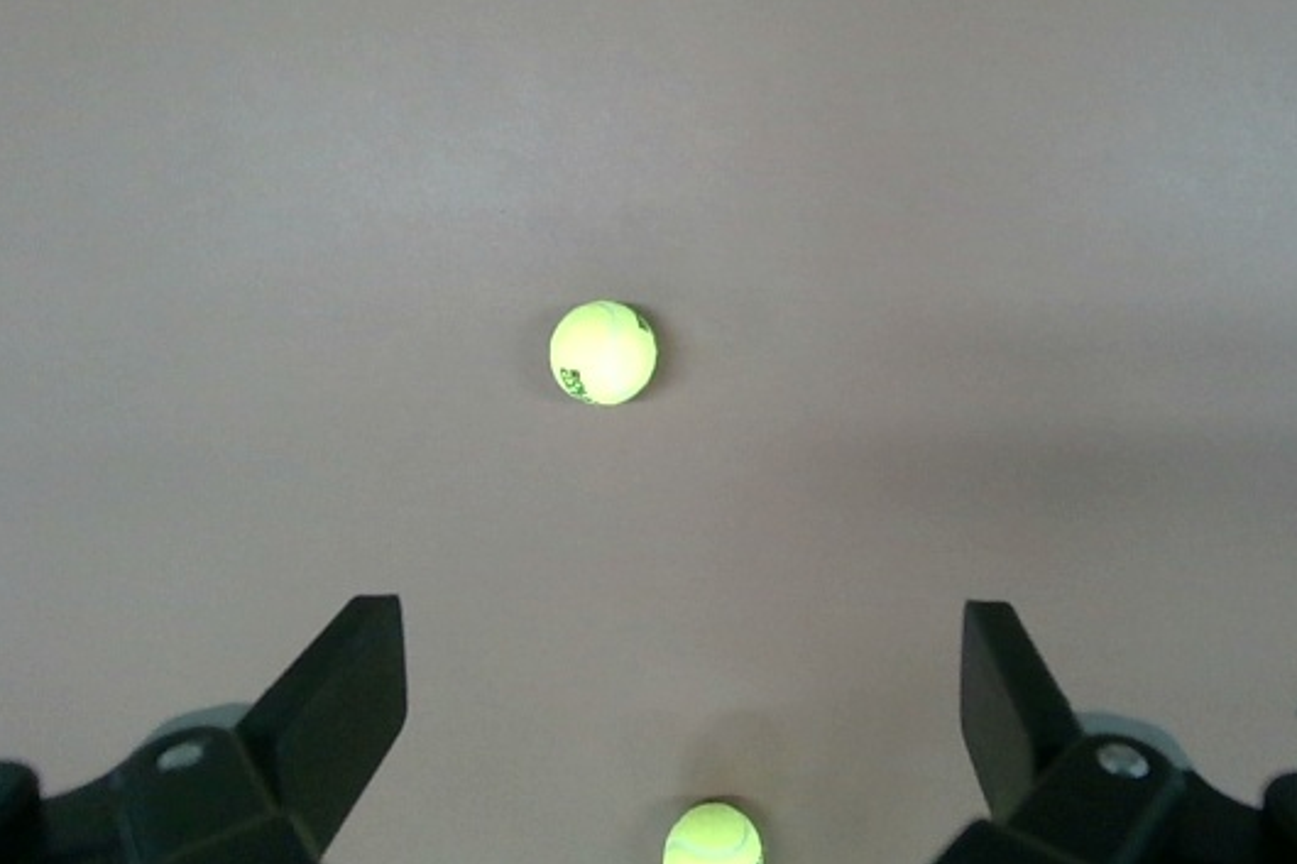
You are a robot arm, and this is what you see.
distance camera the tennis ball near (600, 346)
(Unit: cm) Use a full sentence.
The distance between the lens and the tennis ball near (600, 346) is 59.2 cm.
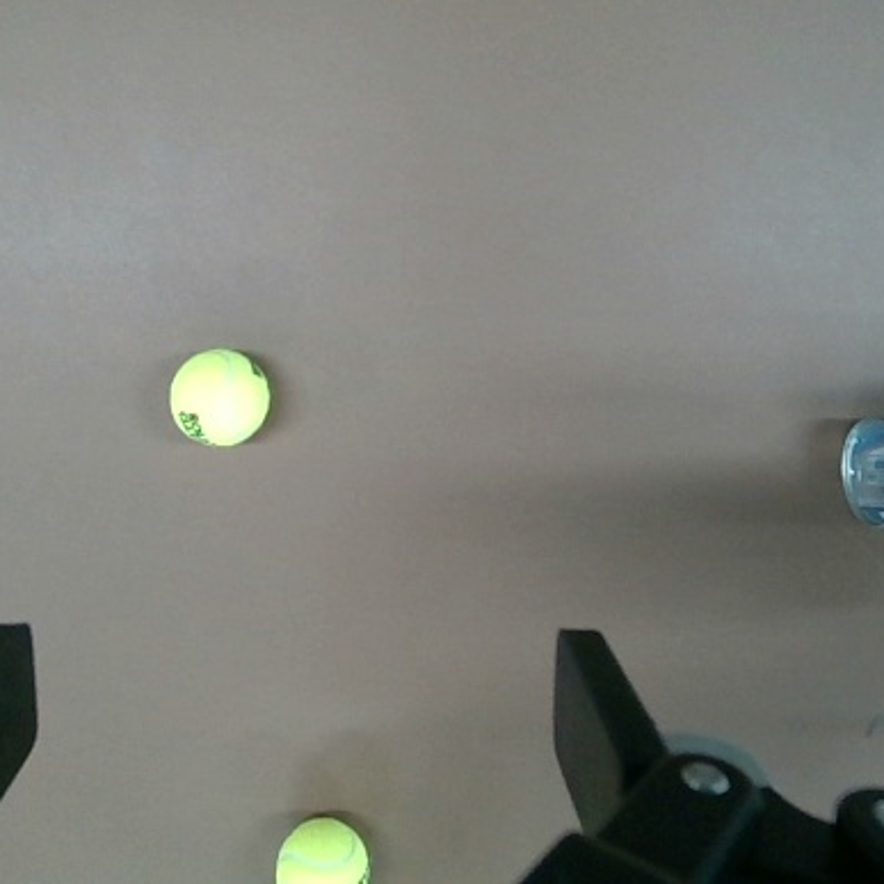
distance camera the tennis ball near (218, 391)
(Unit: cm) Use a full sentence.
The distance between the lens and the tennis ball near (218, 391) is 59.2 cm.
